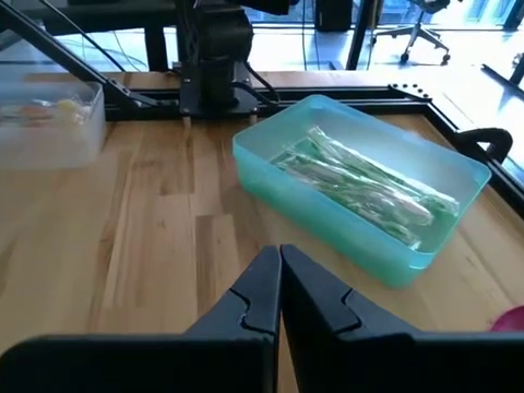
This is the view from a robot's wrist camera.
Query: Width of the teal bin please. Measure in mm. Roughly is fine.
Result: 262 mm
